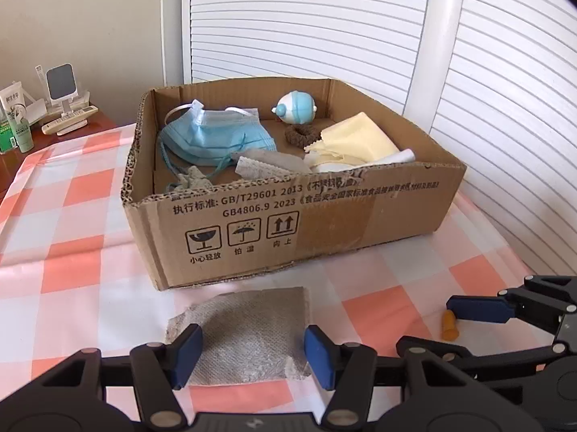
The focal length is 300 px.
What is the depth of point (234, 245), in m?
0.184
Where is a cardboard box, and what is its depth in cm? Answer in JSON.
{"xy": [338, 219], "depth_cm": 19.4}
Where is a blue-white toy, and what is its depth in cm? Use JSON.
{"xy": [294, 108], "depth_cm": 33.3}
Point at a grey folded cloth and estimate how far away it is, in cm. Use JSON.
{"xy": [248, 332], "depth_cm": 14.7}
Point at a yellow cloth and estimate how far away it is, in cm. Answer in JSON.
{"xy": [354, 140], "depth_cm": 26.7}
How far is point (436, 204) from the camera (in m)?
0.213
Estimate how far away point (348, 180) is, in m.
0.170
